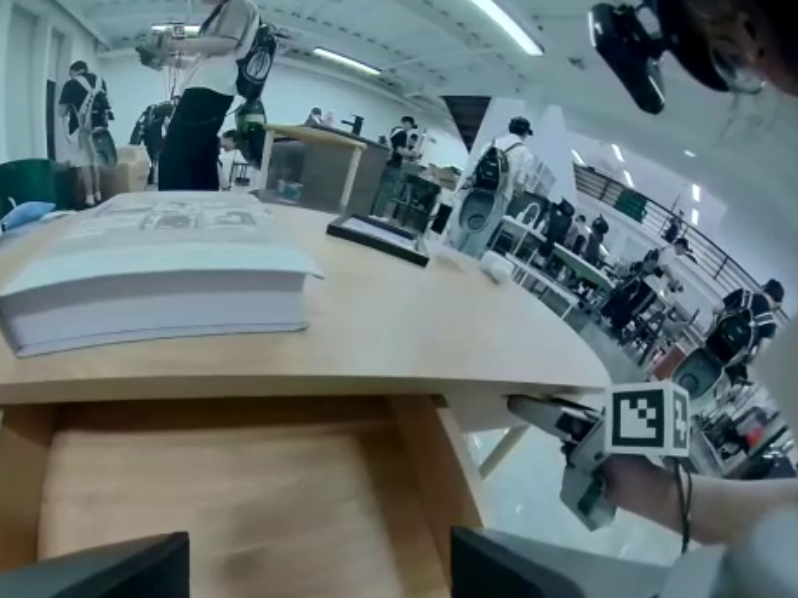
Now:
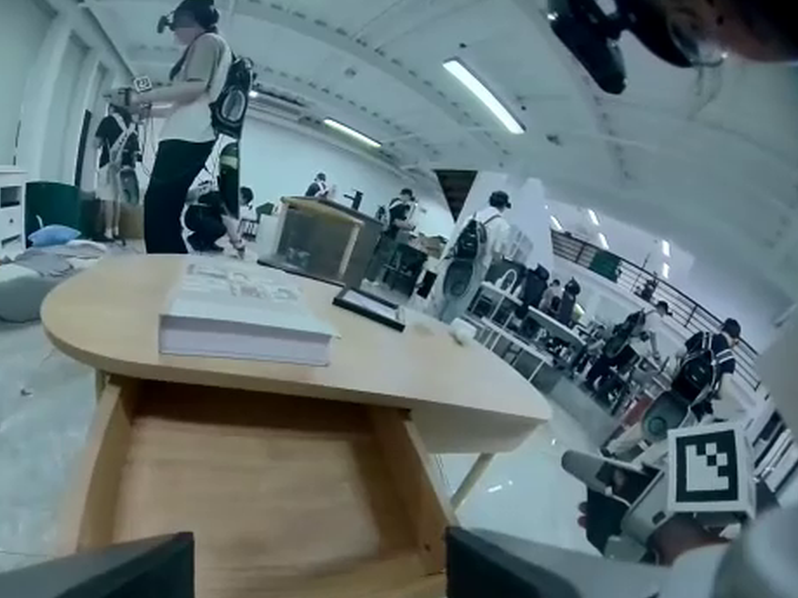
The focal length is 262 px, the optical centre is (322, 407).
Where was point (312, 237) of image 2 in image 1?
[306, 167]
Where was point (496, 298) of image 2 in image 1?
[518, 233]
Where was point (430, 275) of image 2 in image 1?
[444, 208]
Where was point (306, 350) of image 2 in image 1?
[264, 306]
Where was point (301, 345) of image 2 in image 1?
[249, 298]
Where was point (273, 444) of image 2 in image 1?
[241, 452]
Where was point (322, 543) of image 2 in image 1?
out of view
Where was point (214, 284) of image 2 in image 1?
[122, 222]
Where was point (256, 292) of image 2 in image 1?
[184, 221]
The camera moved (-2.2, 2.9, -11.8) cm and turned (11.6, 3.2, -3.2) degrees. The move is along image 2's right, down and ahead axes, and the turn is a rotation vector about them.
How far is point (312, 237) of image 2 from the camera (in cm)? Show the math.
In image 1: (306, 167)
Lens distortion: too large to triangulate
Depth ≈ 134.2 cm
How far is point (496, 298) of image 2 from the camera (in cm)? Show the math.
In image 1: (518, 233)
Lens distortion: too large to triangulate
Depth ≈ 299.6 cm
